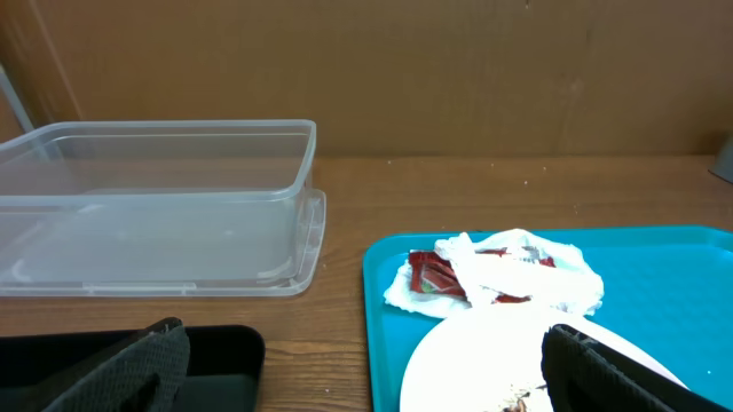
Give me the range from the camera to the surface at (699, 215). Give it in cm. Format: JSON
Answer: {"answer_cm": 46.1}
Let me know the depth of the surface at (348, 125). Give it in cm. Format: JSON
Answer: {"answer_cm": 59.2}
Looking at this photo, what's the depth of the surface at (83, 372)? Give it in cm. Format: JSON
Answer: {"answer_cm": 6.4}
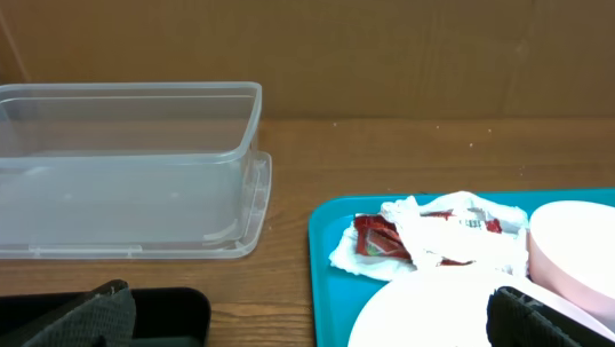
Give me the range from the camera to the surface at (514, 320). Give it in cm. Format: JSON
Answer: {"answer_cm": 8.3}
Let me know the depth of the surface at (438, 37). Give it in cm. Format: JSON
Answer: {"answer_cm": 54.7}
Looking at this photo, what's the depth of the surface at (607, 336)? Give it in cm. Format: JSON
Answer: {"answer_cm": 23.8}
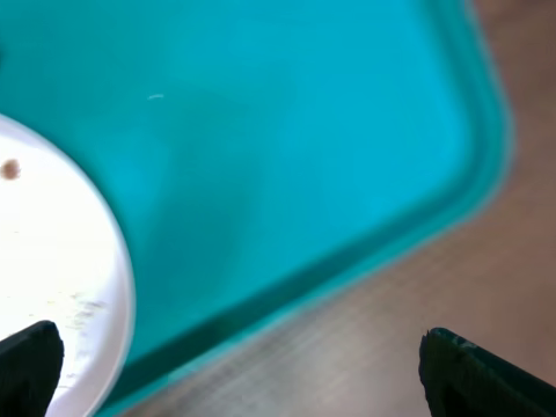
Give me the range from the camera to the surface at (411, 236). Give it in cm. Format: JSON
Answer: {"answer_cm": 22.2}
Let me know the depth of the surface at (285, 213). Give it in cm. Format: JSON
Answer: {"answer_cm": 21.3}
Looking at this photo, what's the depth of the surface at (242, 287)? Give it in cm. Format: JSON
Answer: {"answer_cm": 21.1}
